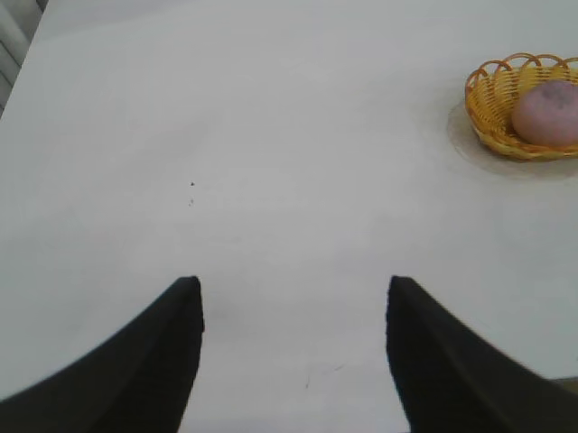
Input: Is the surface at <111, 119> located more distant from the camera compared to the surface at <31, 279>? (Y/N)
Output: Y
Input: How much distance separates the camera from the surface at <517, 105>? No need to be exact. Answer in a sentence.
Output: The estimated depth of the surface at <517, 105> from the camera is 433 millimetres.
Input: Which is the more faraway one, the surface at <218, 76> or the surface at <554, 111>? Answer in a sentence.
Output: Checking the surface at <218, 76> against the surface at <554, 111>, the farther from the camera turns out to be the surface at <218, 76>.
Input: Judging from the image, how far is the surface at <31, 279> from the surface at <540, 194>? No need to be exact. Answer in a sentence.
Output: The 3D distance between the surface at <31, 279> and the surface at <540, 194> comes to 433 millimetres.
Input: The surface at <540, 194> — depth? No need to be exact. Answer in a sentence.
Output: In this image, the depth of the surface at <540, 194> is roughly 412 millimetres.
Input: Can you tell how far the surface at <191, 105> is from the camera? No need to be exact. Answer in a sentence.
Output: The camera sees the surface at <191, 105> at a depth of 488 millimetres.
